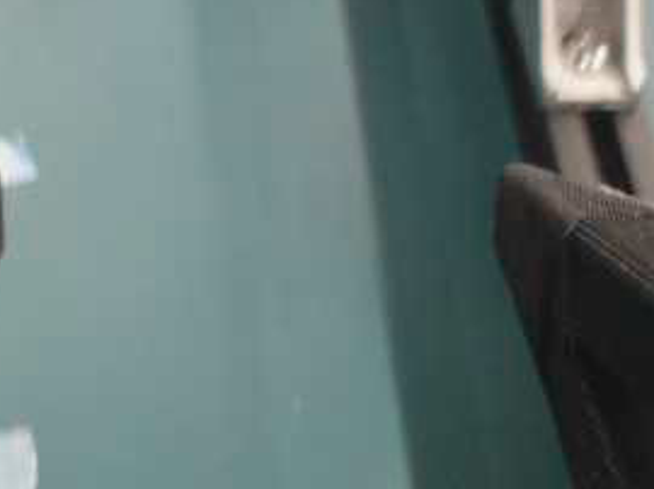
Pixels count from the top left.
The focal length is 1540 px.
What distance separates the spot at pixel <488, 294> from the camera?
30.7 cm
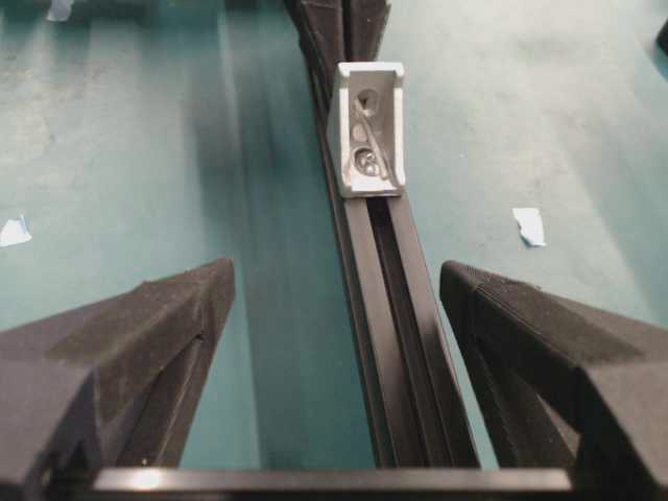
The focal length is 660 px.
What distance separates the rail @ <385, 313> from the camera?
17.3 cm
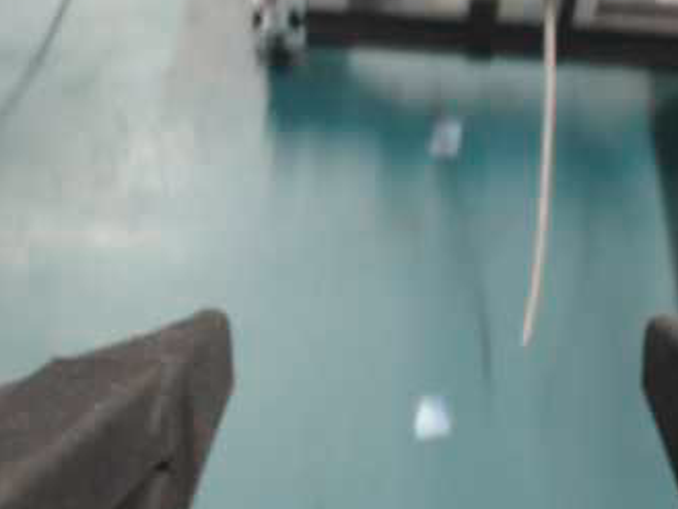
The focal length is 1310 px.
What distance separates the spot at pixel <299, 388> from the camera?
36.7 cm
